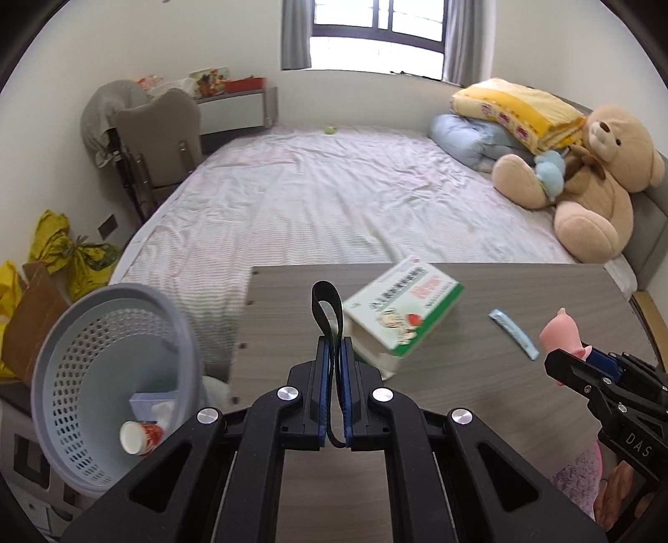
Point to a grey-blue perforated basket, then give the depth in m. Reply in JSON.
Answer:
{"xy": [125, 293], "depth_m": 0.247}

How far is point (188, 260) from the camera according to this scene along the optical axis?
1.522 ft

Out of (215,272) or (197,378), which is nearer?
(197,378)

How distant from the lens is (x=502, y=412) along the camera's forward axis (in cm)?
18.6

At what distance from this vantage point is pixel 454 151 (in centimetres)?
106.6

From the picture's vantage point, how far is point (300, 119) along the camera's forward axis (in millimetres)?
1411

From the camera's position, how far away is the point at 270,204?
24.56 inches

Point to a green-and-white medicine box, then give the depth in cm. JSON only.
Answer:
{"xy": [403, 311], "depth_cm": 23.9}

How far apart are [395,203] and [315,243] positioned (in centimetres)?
28.2

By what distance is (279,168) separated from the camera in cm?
81.3

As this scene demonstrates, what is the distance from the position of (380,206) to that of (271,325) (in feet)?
1.588

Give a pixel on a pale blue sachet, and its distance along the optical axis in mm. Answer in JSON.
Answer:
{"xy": [514, 334], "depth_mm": 248}

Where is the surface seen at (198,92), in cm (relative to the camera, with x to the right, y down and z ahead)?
(-85.3, -117.2, 111.8)

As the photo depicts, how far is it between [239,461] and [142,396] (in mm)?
438

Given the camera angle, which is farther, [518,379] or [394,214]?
[394,214]

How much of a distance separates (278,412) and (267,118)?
1352 mm

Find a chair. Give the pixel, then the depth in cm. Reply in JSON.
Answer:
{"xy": [163, 138], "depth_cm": 83.2}

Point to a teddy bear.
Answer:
(585, 176)

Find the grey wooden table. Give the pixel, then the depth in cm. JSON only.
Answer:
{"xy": [480, 401], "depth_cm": 19.8}

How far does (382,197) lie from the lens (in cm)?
67.7

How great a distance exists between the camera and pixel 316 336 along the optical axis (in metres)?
0.253

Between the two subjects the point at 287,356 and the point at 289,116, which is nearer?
the point at 287,356

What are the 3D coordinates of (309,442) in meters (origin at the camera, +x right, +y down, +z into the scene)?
(-0.008, 0.049, 0.066)
